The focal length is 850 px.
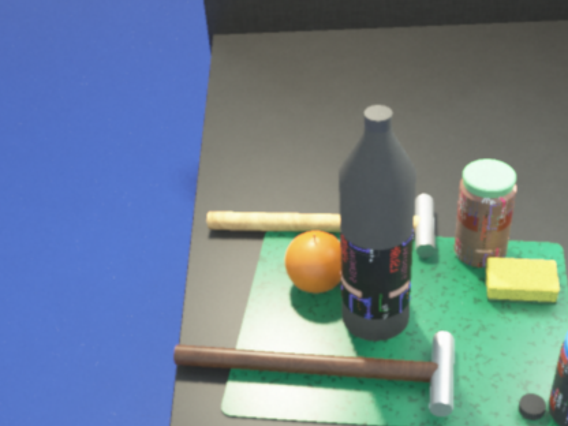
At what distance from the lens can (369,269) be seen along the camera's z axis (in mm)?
992

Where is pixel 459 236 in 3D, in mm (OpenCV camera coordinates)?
(240, 32, 1149)

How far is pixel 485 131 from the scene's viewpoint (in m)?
1.422

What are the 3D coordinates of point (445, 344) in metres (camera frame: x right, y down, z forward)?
(0.198, 0.161, 1.020)

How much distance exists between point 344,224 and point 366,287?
88mm

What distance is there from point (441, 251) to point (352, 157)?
31.9 cm

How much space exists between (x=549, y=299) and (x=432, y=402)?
0.243m

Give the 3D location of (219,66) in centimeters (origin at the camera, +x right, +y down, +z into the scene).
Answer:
(-12.1, -27.7, 164.0)

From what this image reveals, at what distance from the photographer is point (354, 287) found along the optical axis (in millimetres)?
1023

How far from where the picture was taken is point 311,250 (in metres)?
1.099

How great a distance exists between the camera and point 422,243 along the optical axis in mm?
1168

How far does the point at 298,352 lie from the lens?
103.1 cm

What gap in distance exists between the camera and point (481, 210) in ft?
3.586

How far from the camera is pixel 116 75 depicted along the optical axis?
2884mm

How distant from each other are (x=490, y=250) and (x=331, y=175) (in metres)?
0.319

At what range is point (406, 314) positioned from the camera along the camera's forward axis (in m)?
1.066
